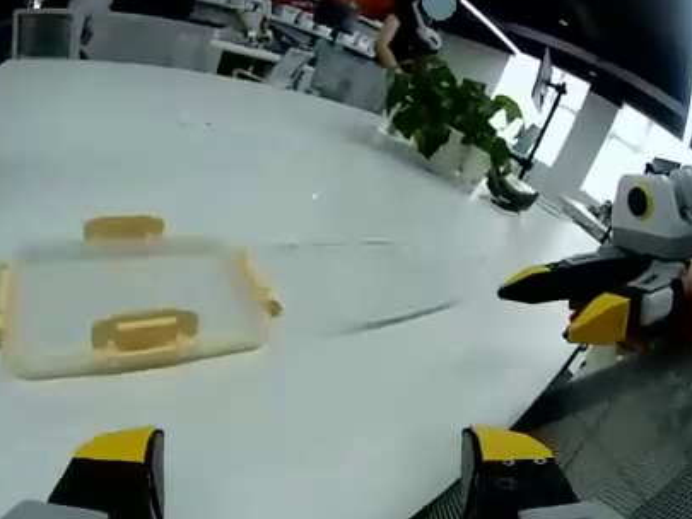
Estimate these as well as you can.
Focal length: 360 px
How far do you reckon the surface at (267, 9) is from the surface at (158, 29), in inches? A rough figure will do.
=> 130 inches.
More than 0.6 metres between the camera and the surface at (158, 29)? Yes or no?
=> Yes.
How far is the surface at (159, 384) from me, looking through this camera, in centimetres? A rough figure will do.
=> 17 centimetres.
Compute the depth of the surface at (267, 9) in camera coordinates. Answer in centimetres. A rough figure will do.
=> 359 centimetres.
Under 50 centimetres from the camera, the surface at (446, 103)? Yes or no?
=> No.
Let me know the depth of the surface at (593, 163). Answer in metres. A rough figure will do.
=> 4.54 metres.
